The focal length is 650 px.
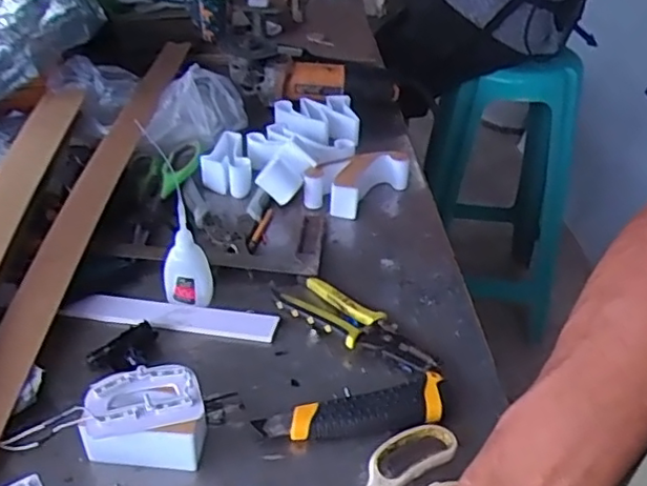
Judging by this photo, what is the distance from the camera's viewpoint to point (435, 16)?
4.458 ft

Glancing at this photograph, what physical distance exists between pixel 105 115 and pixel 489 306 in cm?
108.1

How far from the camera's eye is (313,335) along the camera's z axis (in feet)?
1.96

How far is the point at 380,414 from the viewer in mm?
508

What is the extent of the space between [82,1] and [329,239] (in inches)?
19.41

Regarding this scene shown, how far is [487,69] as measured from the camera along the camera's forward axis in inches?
53.58

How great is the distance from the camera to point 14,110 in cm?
93.6

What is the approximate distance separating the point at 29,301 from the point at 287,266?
24.5 centimetres

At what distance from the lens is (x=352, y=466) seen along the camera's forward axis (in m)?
0.49

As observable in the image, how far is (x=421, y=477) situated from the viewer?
47.4cm

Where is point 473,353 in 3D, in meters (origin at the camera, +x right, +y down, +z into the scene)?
(0.135, 0.100, 0.588)

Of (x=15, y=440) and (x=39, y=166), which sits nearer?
(x=15, y=440)

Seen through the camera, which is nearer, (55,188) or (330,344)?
(330,344)

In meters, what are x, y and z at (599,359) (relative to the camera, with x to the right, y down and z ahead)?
(0.144, 0.061, 0.340)

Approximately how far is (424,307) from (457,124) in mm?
890

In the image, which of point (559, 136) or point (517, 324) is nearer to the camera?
point (559, 136)

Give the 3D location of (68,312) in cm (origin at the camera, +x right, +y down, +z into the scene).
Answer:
(-23.8, 6.5, 60.7)

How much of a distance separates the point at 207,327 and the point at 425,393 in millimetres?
211

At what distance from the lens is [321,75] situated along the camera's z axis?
98.5cm

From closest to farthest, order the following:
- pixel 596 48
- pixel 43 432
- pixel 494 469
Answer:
1. pixel 494 469
2. pixel 43 432
3. pixel 596 48

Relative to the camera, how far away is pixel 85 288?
626 mm

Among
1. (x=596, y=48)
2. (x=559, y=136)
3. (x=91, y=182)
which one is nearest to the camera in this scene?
(x=91, y=182)

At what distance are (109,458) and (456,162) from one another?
1.19 meters
